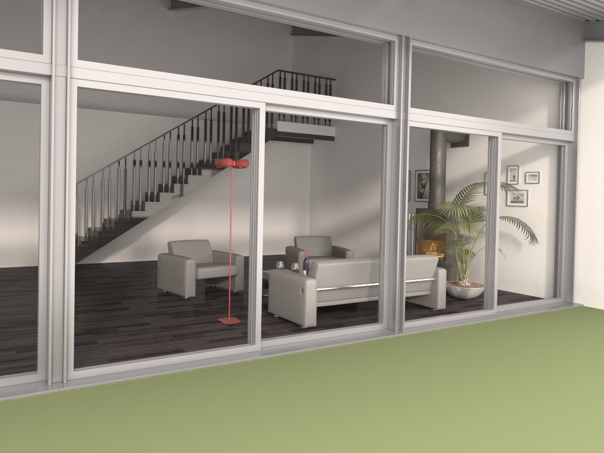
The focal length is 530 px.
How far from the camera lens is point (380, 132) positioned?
10.6 metres

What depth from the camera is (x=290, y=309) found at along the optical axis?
18.9ft

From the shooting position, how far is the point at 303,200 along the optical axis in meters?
12.8

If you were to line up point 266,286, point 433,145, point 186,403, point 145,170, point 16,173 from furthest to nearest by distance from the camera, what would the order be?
point 145,170, point 16,173, point 433,145, point 266,286, point 186,403

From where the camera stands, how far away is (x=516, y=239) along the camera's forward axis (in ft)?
26.2

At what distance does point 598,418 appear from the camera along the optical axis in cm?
346

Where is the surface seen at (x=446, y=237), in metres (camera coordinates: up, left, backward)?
(-0.17, -2.29, -8.35)

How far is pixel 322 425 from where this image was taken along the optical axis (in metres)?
3.27

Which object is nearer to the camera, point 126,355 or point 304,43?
point 126,355

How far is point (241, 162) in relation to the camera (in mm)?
5674

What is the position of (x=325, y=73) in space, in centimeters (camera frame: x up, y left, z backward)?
(359, -56, -1225)

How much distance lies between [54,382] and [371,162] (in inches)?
320

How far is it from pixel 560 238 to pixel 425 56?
4201 millimetres

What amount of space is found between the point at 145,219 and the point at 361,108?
272 inches

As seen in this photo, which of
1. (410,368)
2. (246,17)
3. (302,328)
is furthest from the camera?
(246,17)

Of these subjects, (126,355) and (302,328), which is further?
(302,328)

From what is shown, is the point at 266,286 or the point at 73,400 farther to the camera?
the point at 266,286

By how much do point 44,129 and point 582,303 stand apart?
6813 mm

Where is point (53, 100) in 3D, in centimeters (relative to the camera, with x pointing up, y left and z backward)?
(88, 174, -366)

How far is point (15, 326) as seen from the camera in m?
5.46

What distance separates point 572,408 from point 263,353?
2.40m

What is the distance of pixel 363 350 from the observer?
16.0 ft

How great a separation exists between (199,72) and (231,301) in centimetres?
717
